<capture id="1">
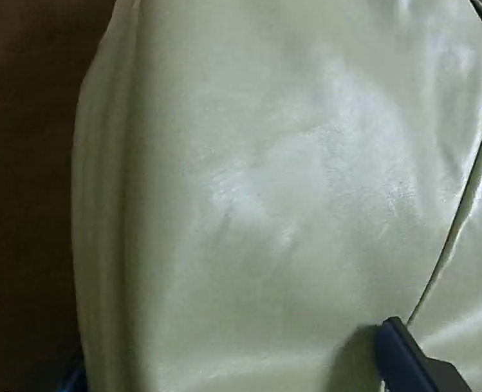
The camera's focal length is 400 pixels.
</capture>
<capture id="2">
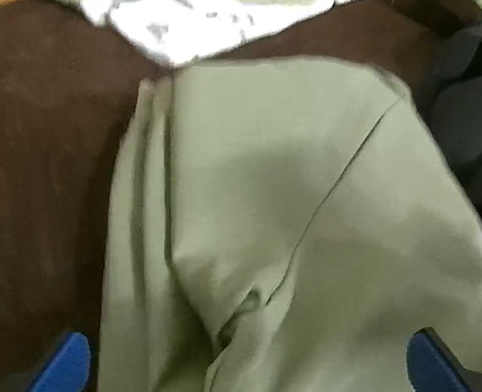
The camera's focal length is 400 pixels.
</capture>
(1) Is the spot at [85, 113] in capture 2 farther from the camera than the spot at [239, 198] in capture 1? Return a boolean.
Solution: true
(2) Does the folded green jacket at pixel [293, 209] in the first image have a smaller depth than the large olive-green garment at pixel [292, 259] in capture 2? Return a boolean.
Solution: true
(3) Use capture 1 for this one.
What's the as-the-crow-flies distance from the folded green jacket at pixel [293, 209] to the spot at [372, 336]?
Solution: 1.9 inches
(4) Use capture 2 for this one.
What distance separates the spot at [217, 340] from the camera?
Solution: 6.1 inches
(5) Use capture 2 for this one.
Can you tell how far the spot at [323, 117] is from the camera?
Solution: 12.1 inches
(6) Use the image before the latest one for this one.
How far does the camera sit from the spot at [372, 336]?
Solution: 4.5 inches
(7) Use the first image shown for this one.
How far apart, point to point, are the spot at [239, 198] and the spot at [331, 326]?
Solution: 1.8 inches
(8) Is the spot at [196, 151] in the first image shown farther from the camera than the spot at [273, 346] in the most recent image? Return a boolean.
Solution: false
